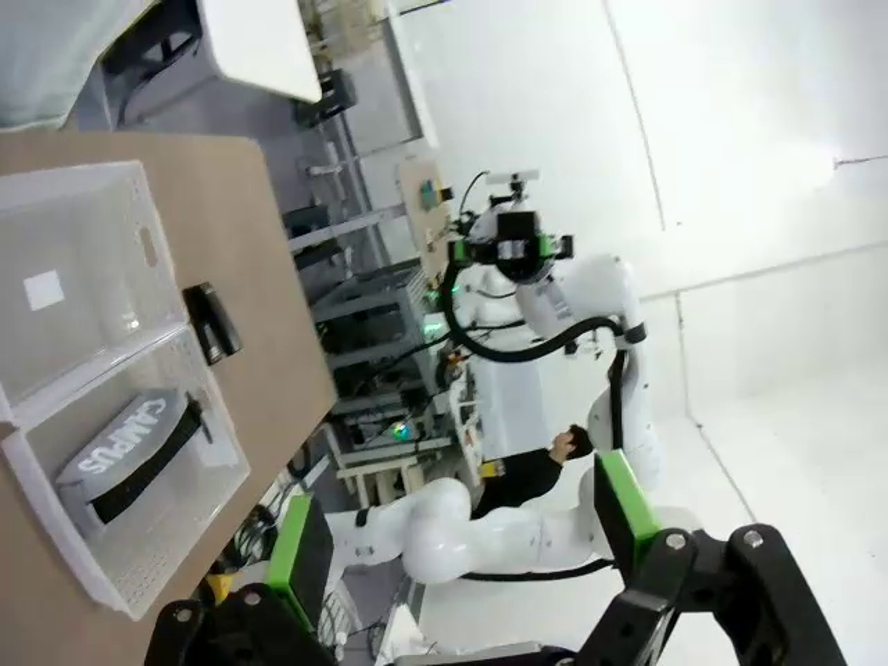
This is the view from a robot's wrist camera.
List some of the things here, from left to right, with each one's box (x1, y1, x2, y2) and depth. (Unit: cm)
white plastic basket: [0, 162, 250, 619], 48.3 cm
black stapler: [183, 282, 241, 365], 68.3 cm
white table: [198, 0, 322, 103], 101.3 cm
white table: [375, 604, 437, 666], 113.7 cm
white table: [448, 364, 484, 488], 259.6 cm

